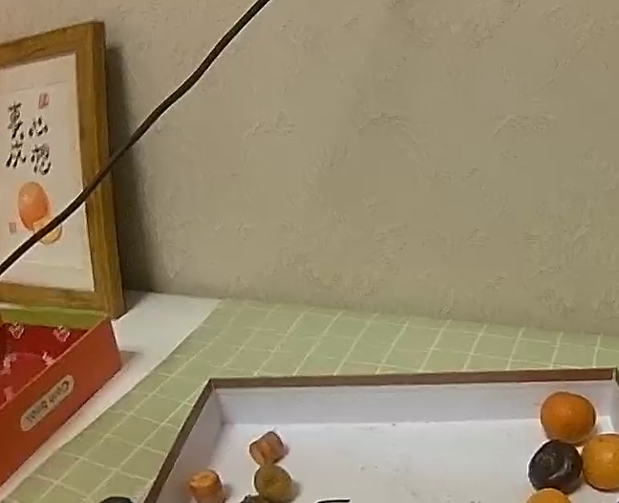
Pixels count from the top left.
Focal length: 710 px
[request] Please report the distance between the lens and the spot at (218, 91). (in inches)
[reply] Close to 30.1 inches.
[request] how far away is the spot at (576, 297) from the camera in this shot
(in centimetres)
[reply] 67.0 centimetres, roughly.
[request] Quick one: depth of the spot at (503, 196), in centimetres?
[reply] Approximately 67.0 centimetres.
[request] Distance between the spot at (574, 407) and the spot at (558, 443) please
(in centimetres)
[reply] Roughly 4.2 centimetres.
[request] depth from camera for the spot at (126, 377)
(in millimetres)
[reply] 694 millimetres from the camera.
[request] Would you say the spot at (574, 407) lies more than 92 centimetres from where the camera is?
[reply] no
